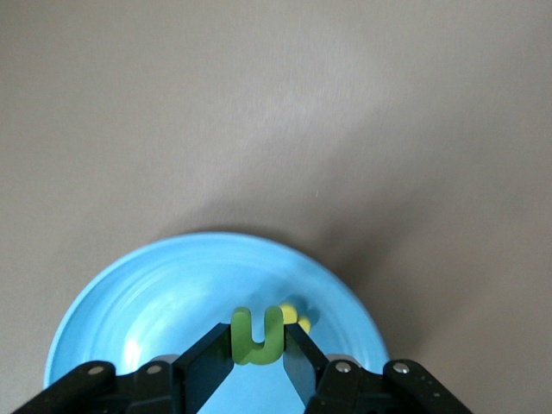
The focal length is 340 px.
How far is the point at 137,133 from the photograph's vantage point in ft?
0.65

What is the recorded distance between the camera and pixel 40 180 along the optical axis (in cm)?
20.2

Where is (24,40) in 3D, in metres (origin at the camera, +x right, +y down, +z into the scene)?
(-0.149, -0.100, 0.195)

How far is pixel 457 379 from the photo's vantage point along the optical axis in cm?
20.6

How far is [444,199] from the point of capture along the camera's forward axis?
0.20 m

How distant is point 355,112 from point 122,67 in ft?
0.46

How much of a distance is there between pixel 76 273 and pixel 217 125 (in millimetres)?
127

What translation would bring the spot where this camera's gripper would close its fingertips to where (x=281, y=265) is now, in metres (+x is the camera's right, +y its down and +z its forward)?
(0.012, -0.032, 0.024)

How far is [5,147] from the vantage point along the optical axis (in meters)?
0.20

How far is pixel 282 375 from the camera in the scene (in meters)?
0.20

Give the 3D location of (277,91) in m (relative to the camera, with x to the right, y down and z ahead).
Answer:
(-0.001, -0.069, 0.194)

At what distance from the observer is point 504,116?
19.2cm

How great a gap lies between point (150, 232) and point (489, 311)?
0.696 feet

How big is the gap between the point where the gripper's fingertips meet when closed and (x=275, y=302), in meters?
0.04

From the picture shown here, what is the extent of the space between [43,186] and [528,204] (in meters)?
0.29

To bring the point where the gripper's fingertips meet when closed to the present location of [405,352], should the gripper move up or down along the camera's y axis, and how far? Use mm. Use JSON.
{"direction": "down", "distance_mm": 25}

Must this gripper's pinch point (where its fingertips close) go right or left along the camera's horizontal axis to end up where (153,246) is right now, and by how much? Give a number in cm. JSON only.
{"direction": "left", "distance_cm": 5.6}

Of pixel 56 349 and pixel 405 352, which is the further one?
pixel 405 352

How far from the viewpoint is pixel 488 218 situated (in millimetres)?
197

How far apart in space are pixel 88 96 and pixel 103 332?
0.14 metres

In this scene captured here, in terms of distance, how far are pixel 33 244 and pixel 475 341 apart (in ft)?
0.92

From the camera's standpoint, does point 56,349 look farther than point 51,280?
No

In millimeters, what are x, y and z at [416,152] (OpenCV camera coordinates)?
(80, -34, 195)

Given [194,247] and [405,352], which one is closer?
[194,247]

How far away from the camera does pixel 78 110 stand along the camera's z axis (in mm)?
198
